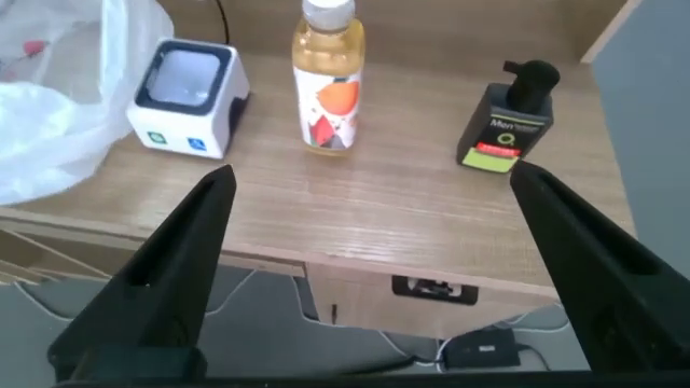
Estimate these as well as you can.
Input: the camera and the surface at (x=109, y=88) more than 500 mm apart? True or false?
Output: False.
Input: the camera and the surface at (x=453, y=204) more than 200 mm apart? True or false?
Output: True.
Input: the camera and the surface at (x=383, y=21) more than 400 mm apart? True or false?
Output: True.
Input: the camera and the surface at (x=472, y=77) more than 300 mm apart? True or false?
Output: True.
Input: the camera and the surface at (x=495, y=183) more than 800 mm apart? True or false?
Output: False.
